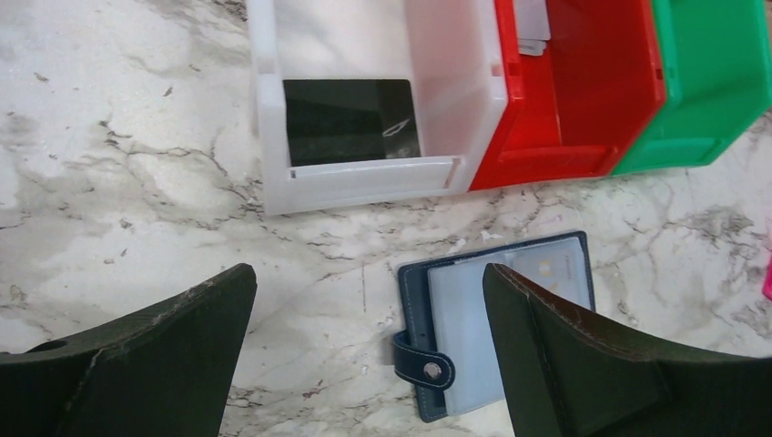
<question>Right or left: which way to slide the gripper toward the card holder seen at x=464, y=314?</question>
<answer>From what I can see, right.</answer>
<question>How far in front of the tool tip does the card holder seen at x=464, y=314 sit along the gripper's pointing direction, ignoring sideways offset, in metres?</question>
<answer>That'd be 0.038 m.</answer>
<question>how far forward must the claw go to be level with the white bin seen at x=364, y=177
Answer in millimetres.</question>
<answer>Close to 69 mm.</answer>
